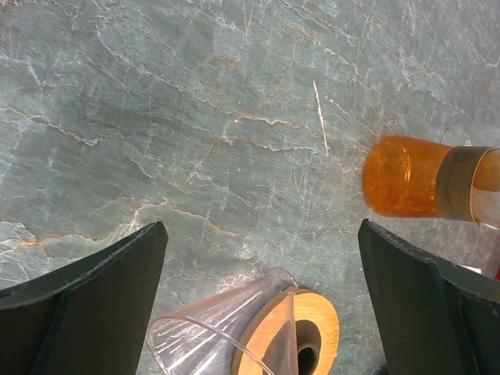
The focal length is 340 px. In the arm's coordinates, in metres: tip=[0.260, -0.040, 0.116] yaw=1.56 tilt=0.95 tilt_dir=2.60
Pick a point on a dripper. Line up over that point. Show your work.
Dripper: pixel (234, 328)
Spot straight below the gripper: (173, 201)
Error right in the picture ~ 0.050 m
Error up in the picture ~ -0.111 m
Picture right, in the arm's axes = (cos(yaw), sin(yaw)) = (cos(1.56), sin(1.56)) = (0.011, 1.000)
Picture up, in the arm's axes = (-sin(yaw), cos(yaw)) = (-1.000, 0.011)
Move = error right * picture right + error up * picture up = 0.050 * (0.011, 1.000) + (-0.111) * (-1.000, 0.011) = (0.112, 0.049) m
Goal = tip + move = (0.260, -0.040) + (0.112, 0.049) = (0.372, 0.009) m
Distance to move = sqrt(0.112**2 + 0.049**2) = 0.122 m
Lined up before the move (within 0.02 m)? 0.122 >= 0.02, so no
